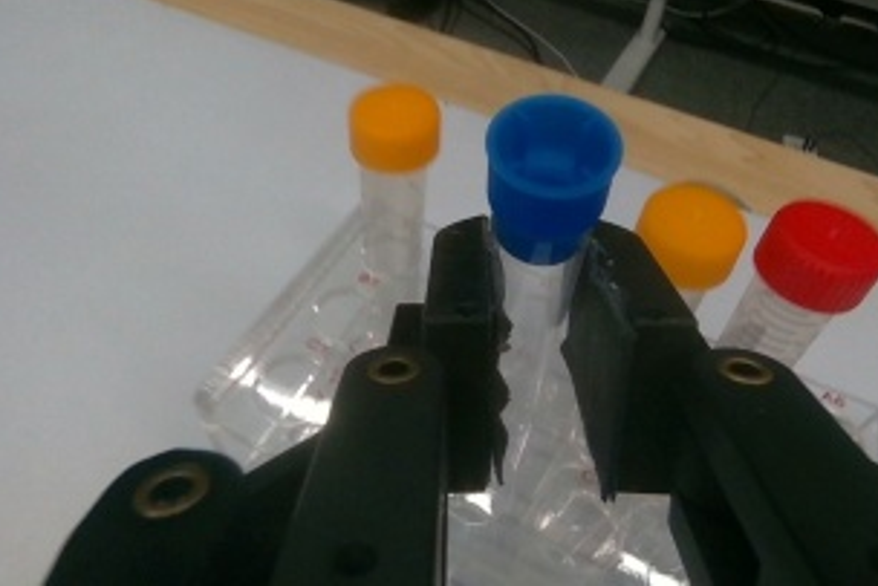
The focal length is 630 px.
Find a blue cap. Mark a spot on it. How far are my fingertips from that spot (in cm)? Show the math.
Where the fingertips would meet: pixel (519, 275), depth: about 11.2 cm
Blue cap: pixel (553, 137), depth: about 6.5 cm
Forward = object depth - fingertip depth = 6.5 - 11.2 = -4.7 cm
Right of the fingertips: about 0.0 cm
Down from the fingertips: about -1.7 cm
Straight-line distance = sqrt(forward^2 + right^2 + down^2) = sqrt((-4.7)^2 + 0.0^2 + (-1.7)^2) = 5.0 cm
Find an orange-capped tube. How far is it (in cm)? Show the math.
Pixel: (688, 223)
Edge pixels: (661, 187), (727, 275)
Size in pixels = sqrt((727 - 661)^2 + (275 - 187)^2) = 110 px
Physical size: about 2.2 cm
Distance = focal length * physical size / size in pixels = 630 * 2.2 / 110 = 12.6 cm
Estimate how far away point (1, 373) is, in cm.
21.7
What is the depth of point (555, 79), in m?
0.412
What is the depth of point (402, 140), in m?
0.137
